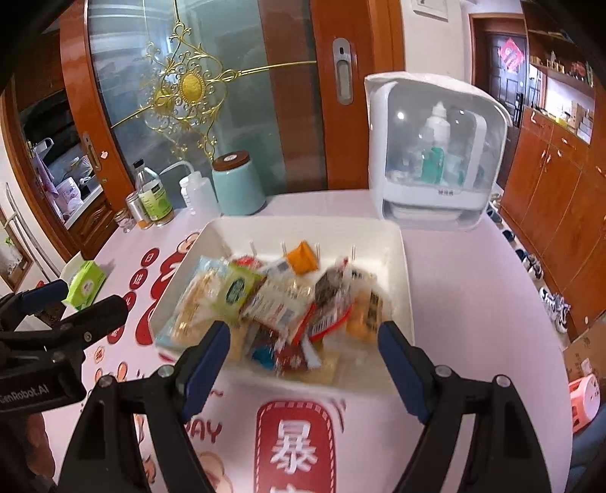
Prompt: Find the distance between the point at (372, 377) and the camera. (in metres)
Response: 0.253 m

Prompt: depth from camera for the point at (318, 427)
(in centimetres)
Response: 22.1 cm

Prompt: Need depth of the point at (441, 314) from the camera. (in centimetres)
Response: 29.8 cm

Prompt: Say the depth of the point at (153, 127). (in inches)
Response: 17.8 in

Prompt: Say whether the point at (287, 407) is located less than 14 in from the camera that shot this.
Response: Yep

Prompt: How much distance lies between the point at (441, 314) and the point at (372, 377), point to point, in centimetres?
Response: 14.5 cm

